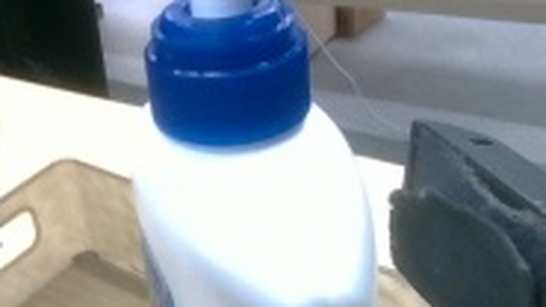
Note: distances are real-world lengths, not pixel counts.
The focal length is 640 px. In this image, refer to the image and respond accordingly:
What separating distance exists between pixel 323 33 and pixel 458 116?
0.598 meters

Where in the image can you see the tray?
[22, 243]

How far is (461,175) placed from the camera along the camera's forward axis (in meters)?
0.095

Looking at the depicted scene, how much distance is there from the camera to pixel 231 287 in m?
0.130

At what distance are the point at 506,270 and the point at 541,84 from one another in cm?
211.5

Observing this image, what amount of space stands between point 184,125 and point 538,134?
6.001ft

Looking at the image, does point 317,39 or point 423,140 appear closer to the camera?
point 423,140

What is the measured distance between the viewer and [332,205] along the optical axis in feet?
0.441

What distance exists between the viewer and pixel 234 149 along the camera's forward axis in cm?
13.9

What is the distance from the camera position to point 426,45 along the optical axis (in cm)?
232.6

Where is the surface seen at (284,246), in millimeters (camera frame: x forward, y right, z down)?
(128, 2, 18)

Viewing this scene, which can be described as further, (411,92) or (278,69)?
(411,92)

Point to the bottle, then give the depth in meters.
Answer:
(252,264), 0.128 meters

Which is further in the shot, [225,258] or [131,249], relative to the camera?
[131,249]

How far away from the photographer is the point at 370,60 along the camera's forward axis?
7.419ft

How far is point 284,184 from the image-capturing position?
13.5 centimetres

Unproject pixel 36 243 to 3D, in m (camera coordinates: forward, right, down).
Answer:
(0.391, -0.149, 0.058)

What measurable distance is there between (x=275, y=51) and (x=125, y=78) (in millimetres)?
2200

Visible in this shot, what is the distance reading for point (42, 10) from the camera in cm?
150.0
